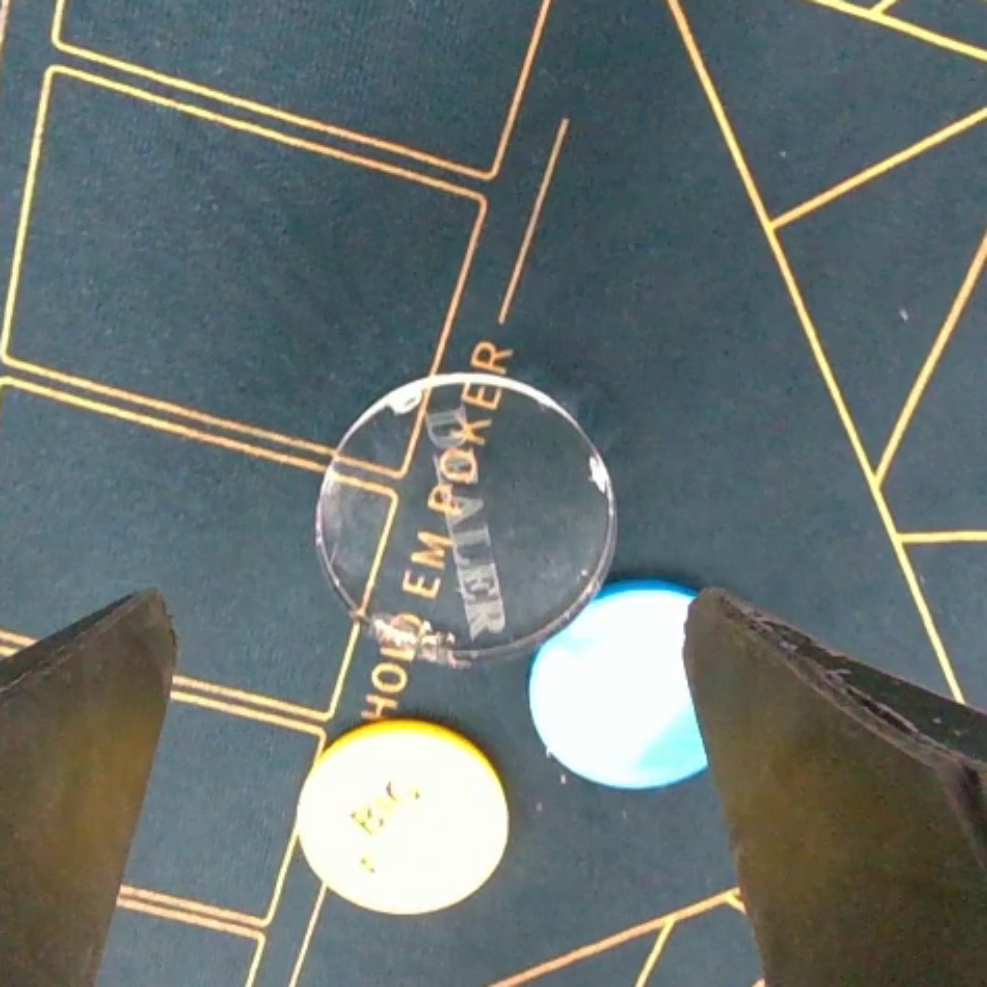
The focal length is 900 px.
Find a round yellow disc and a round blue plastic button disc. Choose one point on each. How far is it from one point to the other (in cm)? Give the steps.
Round yellow disc: pixel (399, 794), depth ≈ 21.2 cm
Round blue plastic button disc: pixel (614, 717), depth ≈ 20.5 cm
Difference in the image plane ≈ 5.3 cm
Depth difference = 21.2 − 20.5 = 0.7 cm
Total distance = √(difference in the image plane² + depth difference²) = √(5.3² + 0.7²) = 5.3 cm
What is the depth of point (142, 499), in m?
0.197
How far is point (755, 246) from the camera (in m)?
0.180
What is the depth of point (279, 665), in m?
0.209
